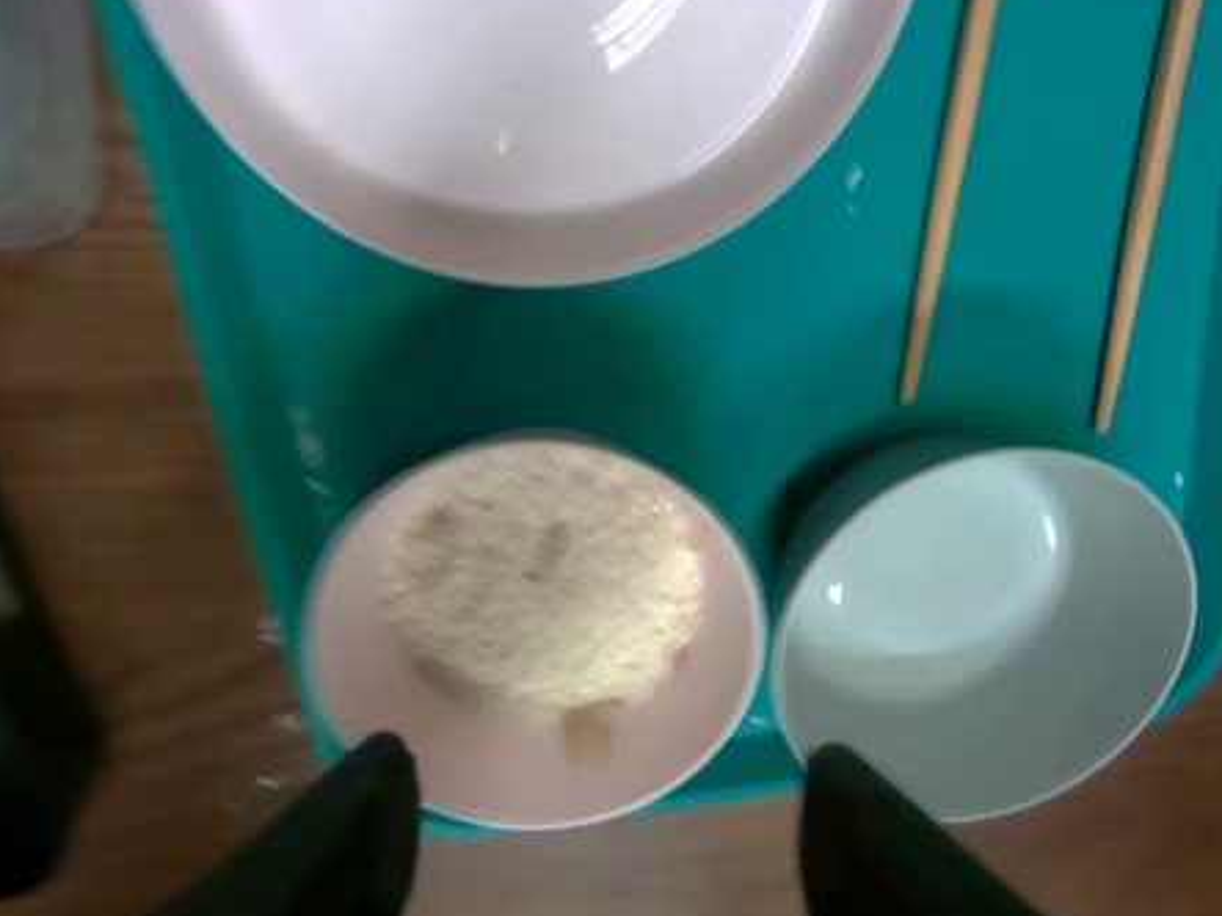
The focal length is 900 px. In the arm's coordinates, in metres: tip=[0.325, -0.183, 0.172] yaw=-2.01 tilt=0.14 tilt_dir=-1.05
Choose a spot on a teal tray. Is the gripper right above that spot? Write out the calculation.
Teal tray: pixel (724, 360)
Where the gripper would land: (563, 375)
Gap right in the image ~ 0.047 m
Gap up in the image ~ 0.004 m
Image right, in the arm's axes = (cos(yaw), sin(yaw)) = (cos(-2.01), sin(-2.01)) = (-0.425, -0.905)
Image up, in the arm's axes = (-sin(yaw), cos(yaw)) = (0.905, -0.425)
Move = gap right * image right + gap up * image up = 0.047 * (-0.425, -0.905) + 0.004 * (0.905, -0.425) = (-0.016, -0.044) m
Goal = tip + move = (0.325, -0.183) + (-0.016, -0.044) = (0.309, -0.227) m
Length of the move = sqrt((-0.016)**2 + (-0.044)**2) = 0.047 m
Lined up (within 0.02 m)? 0.047 >= 0.02, so no
